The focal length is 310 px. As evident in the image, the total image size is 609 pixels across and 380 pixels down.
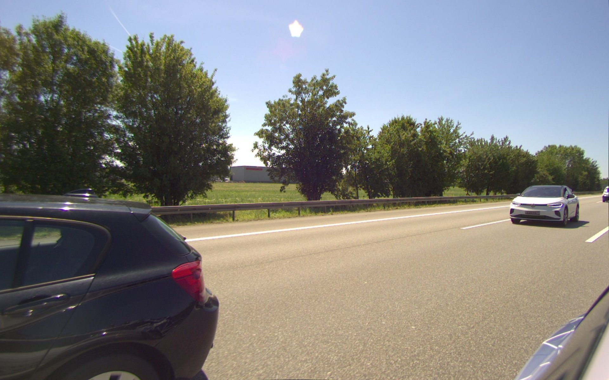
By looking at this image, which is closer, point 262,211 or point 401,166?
point 262,211

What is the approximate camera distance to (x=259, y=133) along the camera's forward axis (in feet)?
75.3

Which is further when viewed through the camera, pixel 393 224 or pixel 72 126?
pixel 72 126

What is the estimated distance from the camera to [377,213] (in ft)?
56.7

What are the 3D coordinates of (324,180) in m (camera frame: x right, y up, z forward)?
(1.86, 0.41, 24.51)

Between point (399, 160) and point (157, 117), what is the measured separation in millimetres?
22480

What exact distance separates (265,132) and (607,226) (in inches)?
737

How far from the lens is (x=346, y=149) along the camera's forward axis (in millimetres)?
25783

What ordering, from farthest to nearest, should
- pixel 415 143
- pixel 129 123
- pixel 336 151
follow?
1. pixel 415 143
2. pixel 336 151
3. pixel 129 123

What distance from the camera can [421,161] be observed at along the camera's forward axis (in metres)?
33.1

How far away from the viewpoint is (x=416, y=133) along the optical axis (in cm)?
3437

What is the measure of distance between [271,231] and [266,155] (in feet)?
45.5

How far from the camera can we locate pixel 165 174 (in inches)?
625

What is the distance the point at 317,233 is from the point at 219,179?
11.3 m

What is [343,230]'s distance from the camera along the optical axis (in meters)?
10.6

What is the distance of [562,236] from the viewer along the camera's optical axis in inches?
371

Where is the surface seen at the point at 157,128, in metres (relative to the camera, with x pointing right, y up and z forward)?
(-6.93, 2.71, 15.30)

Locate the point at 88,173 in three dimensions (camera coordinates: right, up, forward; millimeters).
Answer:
(-9361, 562, 13913)

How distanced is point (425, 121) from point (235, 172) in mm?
23539

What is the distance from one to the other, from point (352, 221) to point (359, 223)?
115cm

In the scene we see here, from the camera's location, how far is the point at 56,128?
50.2ft

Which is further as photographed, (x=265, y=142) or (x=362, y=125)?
(x=362, y=125)

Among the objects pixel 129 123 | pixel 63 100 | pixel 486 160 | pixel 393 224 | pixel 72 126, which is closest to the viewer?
pixel 393 224
